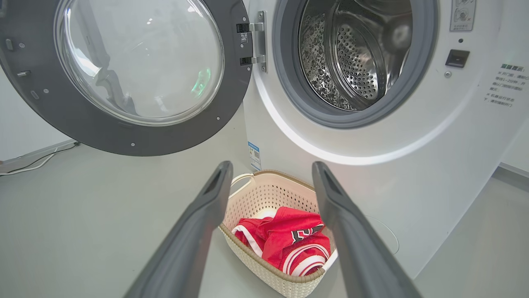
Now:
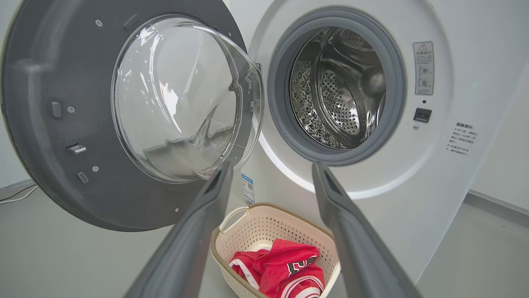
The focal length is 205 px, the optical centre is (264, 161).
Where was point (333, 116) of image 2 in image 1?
[348, 79]
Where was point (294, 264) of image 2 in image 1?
[299, 231]
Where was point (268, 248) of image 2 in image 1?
[273, 215]
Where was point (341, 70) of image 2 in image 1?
[360, 24]
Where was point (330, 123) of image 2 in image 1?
[345, 86]
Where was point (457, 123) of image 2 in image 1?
[502, 65]
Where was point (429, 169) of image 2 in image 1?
[459, 125]
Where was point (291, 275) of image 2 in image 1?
[295, 242]
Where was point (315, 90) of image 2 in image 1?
[329, 49]
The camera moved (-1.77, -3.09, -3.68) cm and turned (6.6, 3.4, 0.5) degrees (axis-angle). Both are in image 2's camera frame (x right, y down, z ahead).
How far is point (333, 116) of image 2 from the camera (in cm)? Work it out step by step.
Same point in image 1: (348, 79)
Lens distortion: small
Corrected for the turn = (348, 79) rotated by (-6.6, -3.4, -0.5) degrees = (331, 106)
Disparity in y = 106 - 116 = -10 px
Pixels from centre = 106 - 161 = -55 px
Depth = (focal length * move down - pixels from centre * move ahead) / disparity = (205 * (-3.09) - (-55) * (-3.68)) / (-10) = (-633.45 - 202.4) / (-10) = -835.85 / (-10) = 83.6 cm
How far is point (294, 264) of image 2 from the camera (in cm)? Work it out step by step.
Same point in image 1: (299, 231)
Lens distortion: small
Corrected for the turn = (299, 231) rotated by (-6.6, -3.4, -0.5) degrees = (289, 258)
Disparity in y = 258 - 264 = -6 px, too small to triangulate
Depth ≈ 47.9 cm
